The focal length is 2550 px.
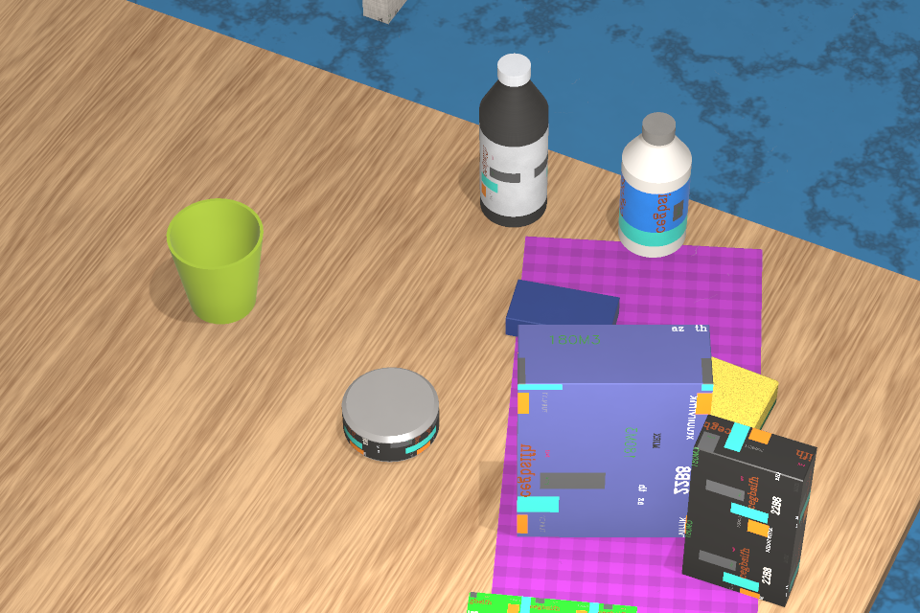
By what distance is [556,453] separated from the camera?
208.1 centimetres

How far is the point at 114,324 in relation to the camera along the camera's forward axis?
91.90 inches

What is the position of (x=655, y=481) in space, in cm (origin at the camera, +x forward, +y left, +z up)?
(210.7, -16.2, -14.5)

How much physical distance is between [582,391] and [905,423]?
0.374 meters

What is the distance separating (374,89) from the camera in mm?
2533

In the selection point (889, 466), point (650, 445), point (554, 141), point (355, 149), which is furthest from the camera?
point (554, 141)

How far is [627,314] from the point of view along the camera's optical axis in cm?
233.3

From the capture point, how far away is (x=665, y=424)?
2051mm

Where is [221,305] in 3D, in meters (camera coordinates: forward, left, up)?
(2.306, 0.215, 0.001)

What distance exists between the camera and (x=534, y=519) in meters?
2.150

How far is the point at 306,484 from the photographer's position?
2.211 meters

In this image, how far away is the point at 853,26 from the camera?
390.8 centimetres

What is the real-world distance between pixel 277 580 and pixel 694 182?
1678 mm

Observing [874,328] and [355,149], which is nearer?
[874,328]

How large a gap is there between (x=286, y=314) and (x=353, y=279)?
0.243 feet

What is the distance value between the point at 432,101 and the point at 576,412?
71.66 inches

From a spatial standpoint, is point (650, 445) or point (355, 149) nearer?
point (650, 445)
